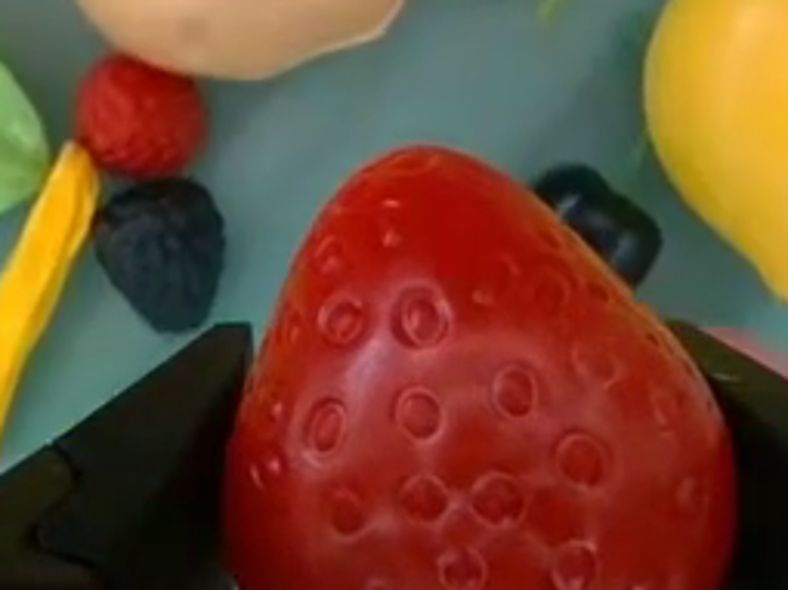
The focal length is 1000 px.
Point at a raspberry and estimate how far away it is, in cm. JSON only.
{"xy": [140, 115], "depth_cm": 16.5}
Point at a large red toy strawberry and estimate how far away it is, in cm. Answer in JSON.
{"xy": [477, 446], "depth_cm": 7.0}
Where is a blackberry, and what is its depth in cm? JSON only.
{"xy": [159, 248], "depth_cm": 16.9}
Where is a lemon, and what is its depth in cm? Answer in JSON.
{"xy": [786, 94], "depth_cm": 14.7}
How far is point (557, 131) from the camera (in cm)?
18.3
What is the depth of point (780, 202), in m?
0.149
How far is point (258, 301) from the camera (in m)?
0.184
